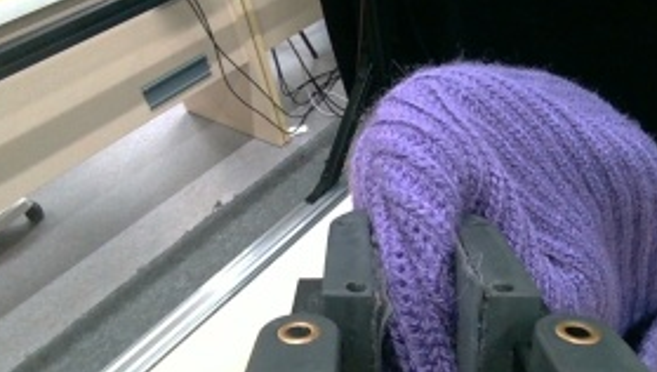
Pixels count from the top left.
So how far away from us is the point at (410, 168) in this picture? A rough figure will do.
About 4 in from the camera.

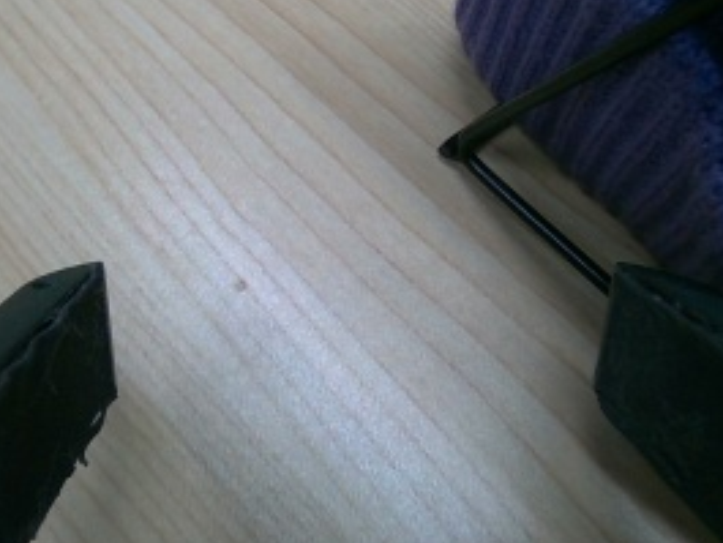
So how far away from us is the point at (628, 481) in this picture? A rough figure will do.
About 4 in from the camera.

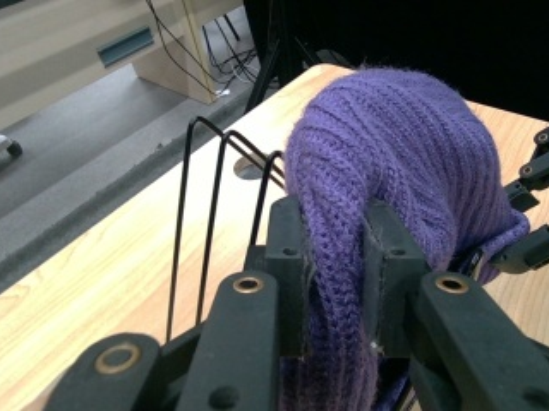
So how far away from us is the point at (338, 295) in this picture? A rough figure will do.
About 3 in from the camera.

